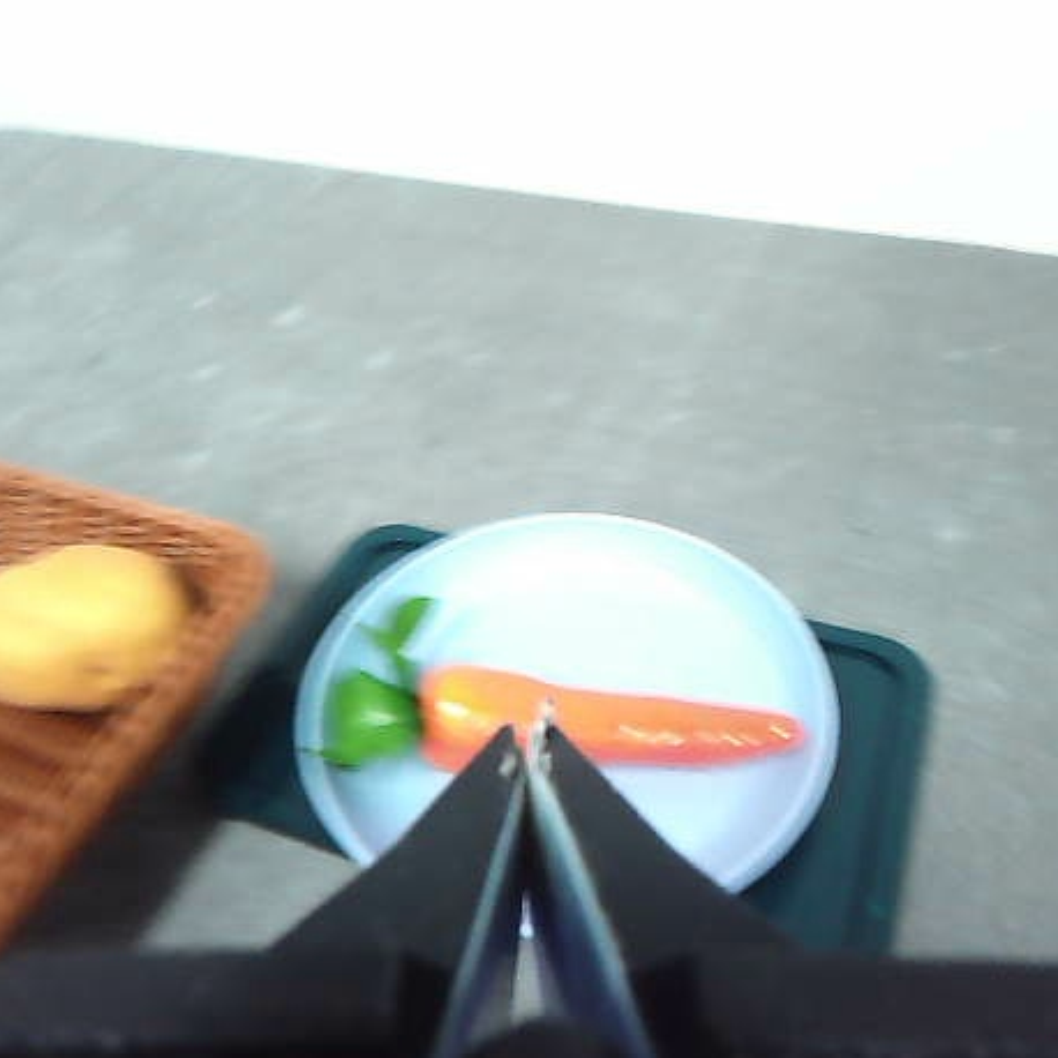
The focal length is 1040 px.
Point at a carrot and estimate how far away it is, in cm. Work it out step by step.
Location: (613, 717)
Edge pixels: (421, 718), (793, 718)
Apparent span = 793 - 421 = 372 px
Real span ≈ 13.8 cm
Distance = focal length · real span / apparent span = 1040 · 13.8 / 372 = 38.6 cm
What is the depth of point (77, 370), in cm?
63.2
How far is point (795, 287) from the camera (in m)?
0.65
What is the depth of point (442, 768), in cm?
39.0
